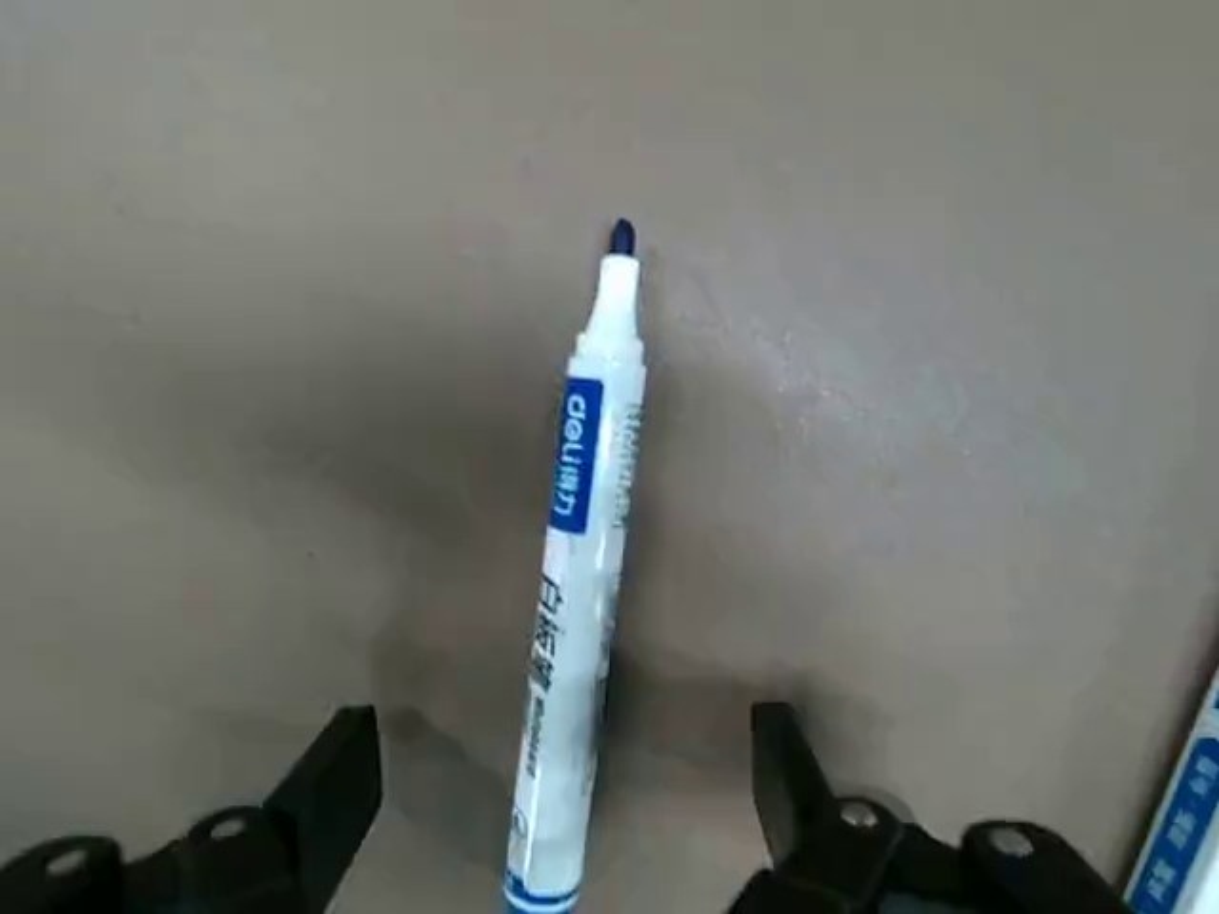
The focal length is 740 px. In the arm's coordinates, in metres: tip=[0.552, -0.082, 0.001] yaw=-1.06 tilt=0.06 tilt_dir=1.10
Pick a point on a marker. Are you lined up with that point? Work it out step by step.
Marker: at (581, 570)
Where the gripper would land: (571, 718)
Gap right in the picture ~ 0.004 m
Gap up in the picture ~ 0.036 m
Picture right, in the arm's axes = (cos(yaw), sin(yaw)) = (cos(-1.06), sin(-1.06)) = (0.489, -0.872)
Picture up, in the arm's axes = (-sin(yaw), cos(yaw)) = (0.872, 0.489)
Move = gap right * picture right + gap up * picture up = 0.004 * (0.489, -0.872) + 0.036 * (0.872, 0.489) = (0.033, 0.014) m
Target = tip + move = (0.552, -0.082) + (0.033, 0.014) = (0.585, -0.068) m
Length of the move = sqrt(0.033**2 + 0.014**2) = 0.036 m
Lined up (within 0.02 m)? 0.036 >= 0.02, so no
